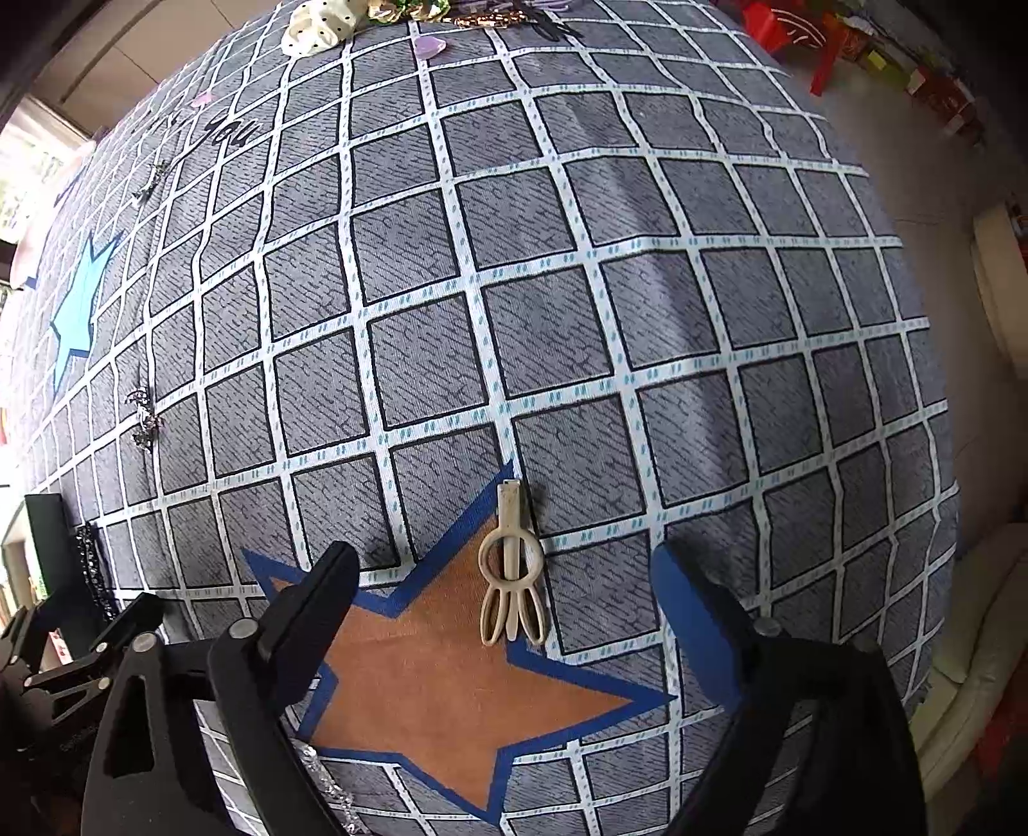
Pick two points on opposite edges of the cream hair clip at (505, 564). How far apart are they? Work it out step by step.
True size ≈ 2.0 cm
Opposite edges: (478, 565), (545, 563)
Size in pixels = √((545 − 478)² + (565 − 563)²) = 67 px
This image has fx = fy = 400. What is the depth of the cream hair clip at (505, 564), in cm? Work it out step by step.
Distance = focal length × true size / size in pixels = 400 × 2.0 / 67 = 11.9 cm
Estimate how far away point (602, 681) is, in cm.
11.9
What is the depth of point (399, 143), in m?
0.127
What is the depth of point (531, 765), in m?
0.119
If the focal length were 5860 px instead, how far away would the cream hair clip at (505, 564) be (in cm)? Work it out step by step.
Distance = focal length × true size / size in pixels = 5860 × 2.0 / 67 = 174.9 cm
